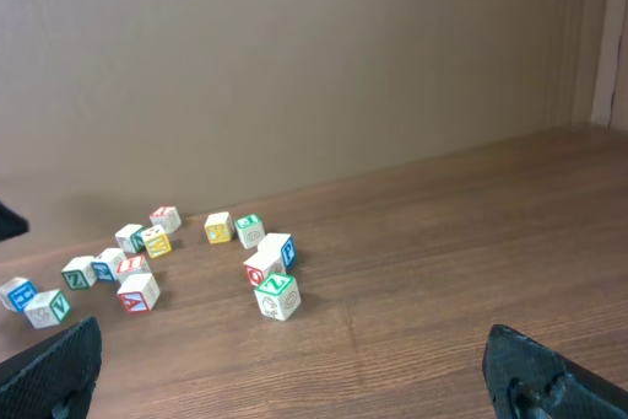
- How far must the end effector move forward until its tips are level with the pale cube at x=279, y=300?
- 0.225 m
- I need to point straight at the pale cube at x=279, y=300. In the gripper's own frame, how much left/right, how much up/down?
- left: 0.014 m, down: 0.170 m
